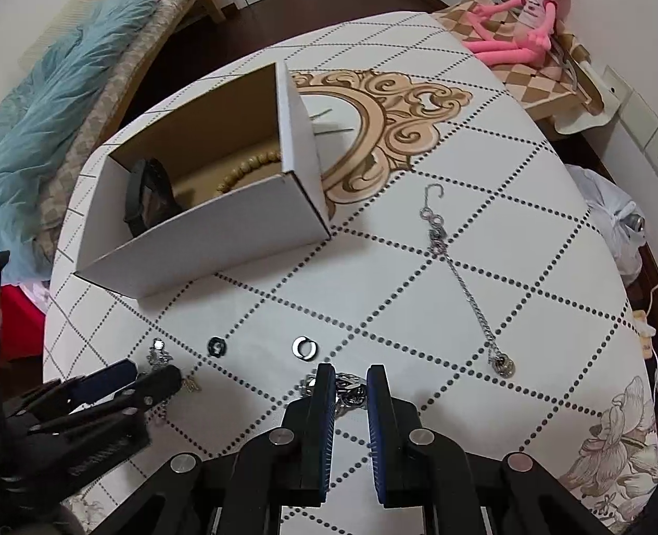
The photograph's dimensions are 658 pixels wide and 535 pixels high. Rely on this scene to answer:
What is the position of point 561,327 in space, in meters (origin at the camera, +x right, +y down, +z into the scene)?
(0.131, 0.032, 0.145)

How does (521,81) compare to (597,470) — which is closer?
(597,470)

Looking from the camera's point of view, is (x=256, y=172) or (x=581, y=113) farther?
(x=581, y=113)

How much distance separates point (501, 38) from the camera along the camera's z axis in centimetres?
55.0

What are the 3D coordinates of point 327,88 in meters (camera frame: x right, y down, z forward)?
(-0.004, -0.171, 0.273)

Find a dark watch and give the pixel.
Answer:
[147, 199]

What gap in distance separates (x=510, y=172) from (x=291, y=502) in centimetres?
22.3

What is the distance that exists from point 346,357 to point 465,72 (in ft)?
0.88

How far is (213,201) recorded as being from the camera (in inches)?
5.99

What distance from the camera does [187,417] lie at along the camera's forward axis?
0.19m

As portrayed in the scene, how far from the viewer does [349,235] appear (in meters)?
0.20

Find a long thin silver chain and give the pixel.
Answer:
[462, 277]

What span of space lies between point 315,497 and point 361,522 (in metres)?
0.12

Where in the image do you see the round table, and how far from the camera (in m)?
[535,230], 0.170 m

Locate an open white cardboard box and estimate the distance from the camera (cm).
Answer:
(207, 246), 18.9 cm

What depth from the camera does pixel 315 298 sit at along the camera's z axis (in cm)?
19.5

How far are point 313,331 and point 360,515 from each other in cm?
11.3

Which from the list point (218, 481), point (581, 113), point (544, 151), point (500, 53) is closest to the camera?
point (218, 481)

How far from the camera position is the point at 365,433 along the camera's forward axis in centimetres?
15.7

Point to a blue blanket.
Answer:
[51, 110]

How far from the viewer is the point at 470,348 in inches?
6.22

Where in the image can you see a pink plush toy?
[524,16]

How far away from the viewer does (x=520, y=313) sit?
0.512ft
